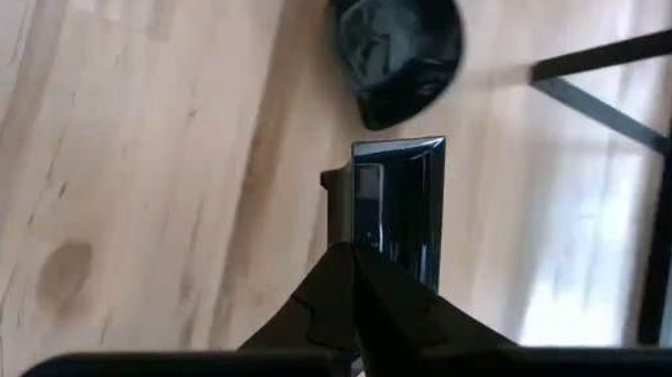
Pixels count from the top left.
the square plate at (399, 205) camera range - 12.0 cm
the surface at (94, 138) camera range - 16.9 cm
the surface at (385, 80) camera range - 21.5 cm
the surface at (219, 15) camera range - 19.3 cm
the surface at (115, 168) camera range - 17.4 cm
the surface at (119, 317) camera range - 17.8 cm
